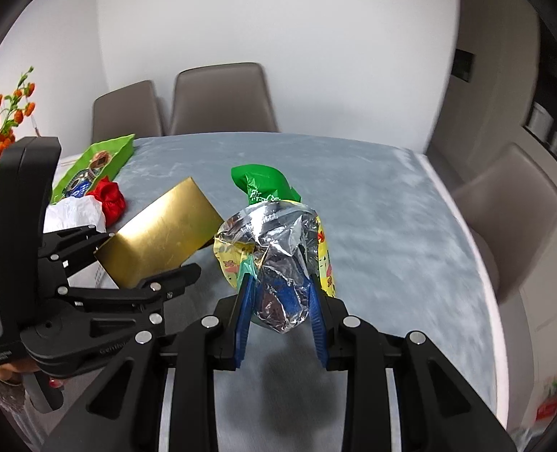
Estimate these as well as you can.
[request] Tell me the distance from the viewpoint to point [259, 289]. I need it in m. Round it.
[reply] 0.11 metres
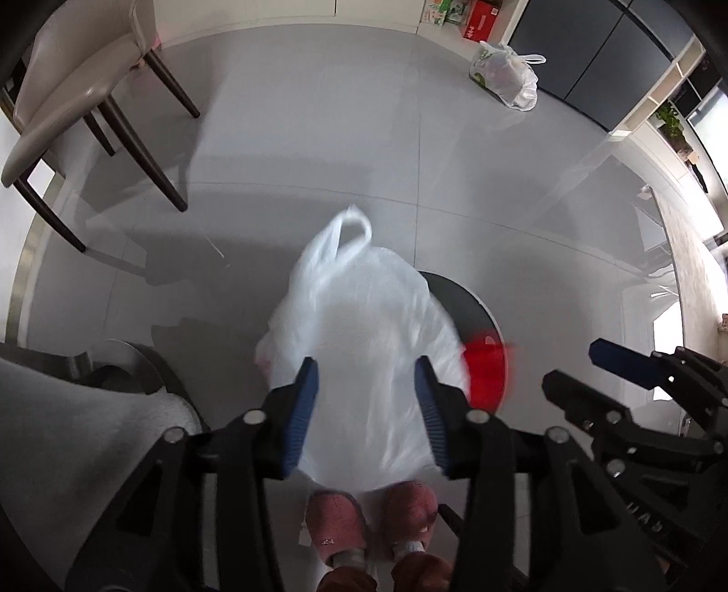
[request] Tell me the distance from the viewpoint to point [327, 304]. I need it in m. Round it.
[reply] 0.17 metres
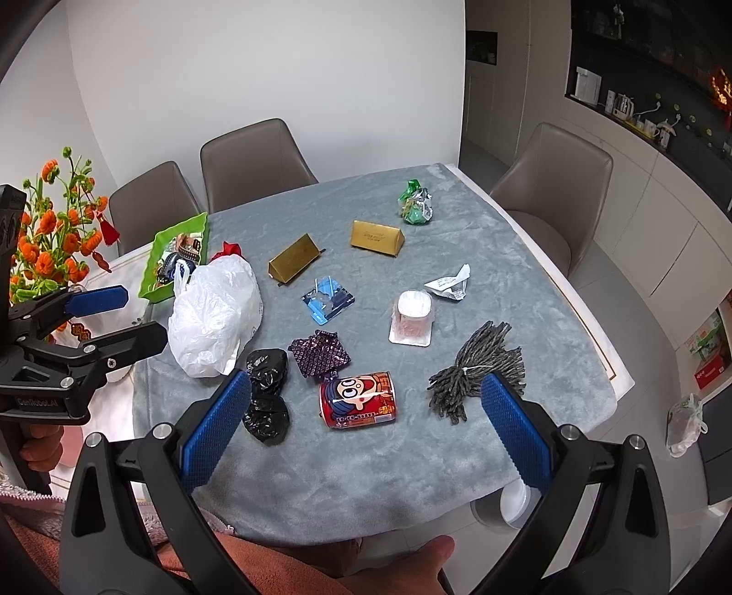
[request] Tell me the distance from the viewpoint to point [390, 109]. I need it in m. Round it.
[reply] 1.06 metres
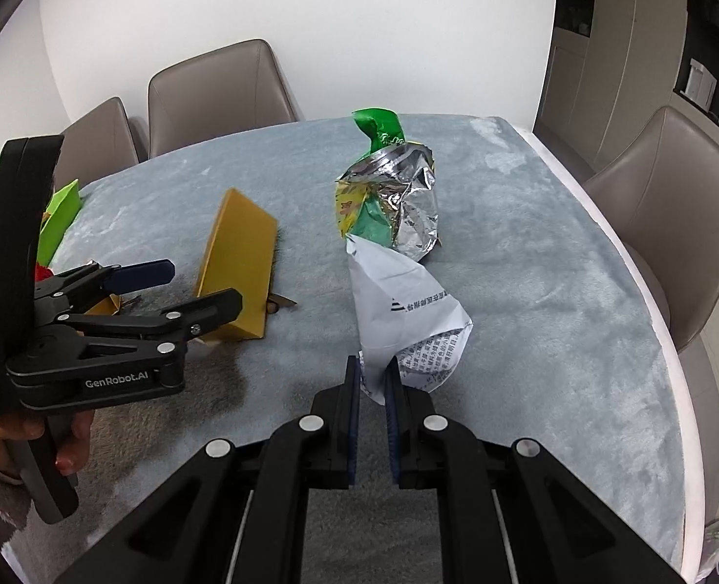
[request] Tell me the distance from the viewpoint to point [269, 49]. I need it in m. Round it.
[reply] 0.60 metres
